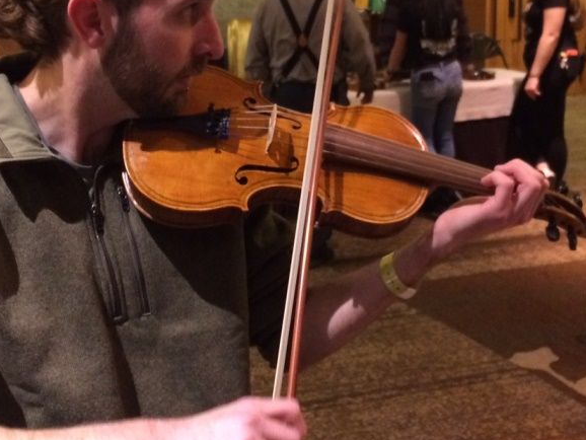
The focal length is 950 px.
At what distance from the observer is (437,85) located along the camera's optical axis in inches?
189

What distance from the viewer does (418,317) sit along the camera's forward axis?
3686 mm

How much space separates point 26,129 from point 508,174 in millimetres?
690

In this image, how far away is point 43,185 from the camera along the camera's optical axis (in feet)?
3.11

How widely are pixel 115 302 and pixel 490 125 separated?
4.64 metres

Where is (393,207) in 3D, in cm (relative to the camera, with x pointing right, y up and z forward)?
(14, 2, 132)

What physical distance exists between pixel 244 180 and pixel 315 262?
10.8ft

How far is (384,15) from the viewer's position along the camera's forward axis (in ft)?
16.5

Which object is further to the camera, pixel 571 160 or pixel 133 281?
pixel 571 160

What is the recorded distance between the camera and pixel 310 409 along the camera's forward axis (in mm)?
2964

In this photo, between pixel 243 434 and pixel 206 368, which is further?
pixel 206 368

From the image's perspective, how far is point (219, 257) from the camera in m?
1.04

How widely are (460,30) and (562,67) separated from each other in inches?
21.8

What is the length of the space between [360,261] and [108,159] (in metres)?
3.48

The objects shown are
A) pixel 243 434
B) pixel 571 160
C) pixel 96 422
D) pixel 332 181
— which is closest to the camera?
pixel 243 434

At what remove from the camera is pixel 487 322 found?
11.9 feet

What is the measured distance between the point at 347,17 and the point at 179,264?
3578 mm

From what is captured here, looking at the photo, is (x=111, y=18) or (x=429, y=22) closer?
(x=111, y=18)

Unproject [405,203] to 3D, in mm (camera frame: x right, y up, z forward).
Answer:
(155, 24, 1327)

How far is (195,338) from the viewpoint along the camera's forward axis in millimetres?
996

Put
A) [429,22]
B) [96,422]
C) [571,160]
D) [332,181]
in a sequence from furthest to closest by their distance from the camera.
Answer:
[571,160]
[429,22]
[332,181]
[96,422]

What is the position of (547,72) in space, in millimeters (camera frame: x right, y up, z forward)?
(1267, 735, 4763)

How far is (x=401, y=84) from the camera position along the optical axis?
5.15 m
